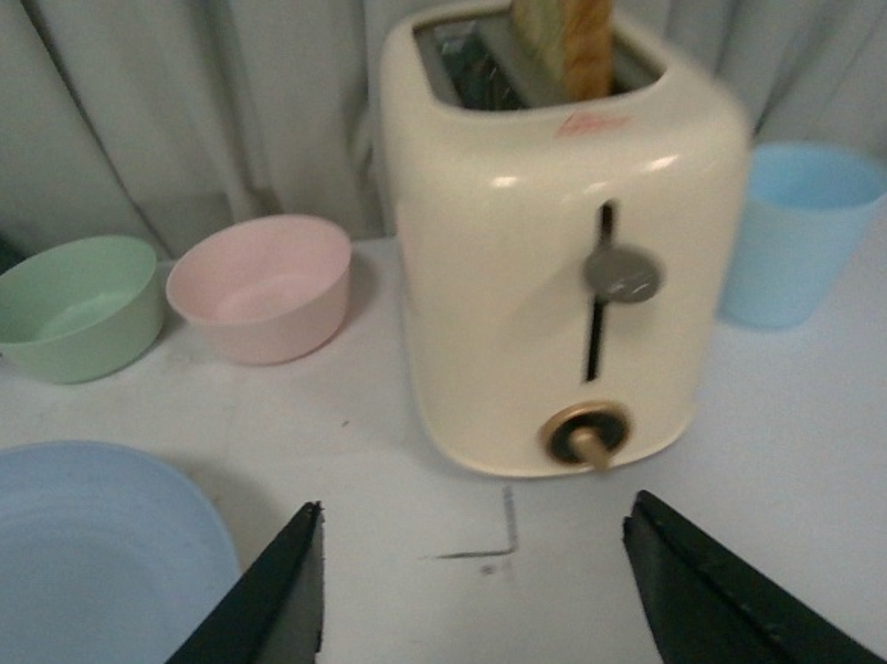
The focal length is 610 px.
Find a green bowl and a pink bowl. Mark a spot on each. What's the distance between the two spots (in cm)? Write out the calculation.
Green bowl: at (74, 312), depth ≈ 45.2 cm
Pink bowl: at (261, 286), depth ≈ 44.8 cm
Gap in the image plane ≈ 14.4 cm
Depth gap = 45.2 - 44.8 = 0.4 cm
Distance = √(gap in the image plane² + depth gap²) = √(14.4² + 0.4²) = 14.4 cm
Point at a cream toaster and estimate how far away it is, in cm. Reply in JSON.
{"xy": [567, 229], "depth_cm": 19.9}
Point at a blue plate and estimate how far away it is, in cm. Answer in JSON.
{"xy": [67, 560], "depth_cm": 30.0}
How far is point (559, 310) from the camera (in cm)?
21.8
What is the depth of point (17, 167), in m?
0.414
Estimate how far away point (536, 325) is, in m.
0.223
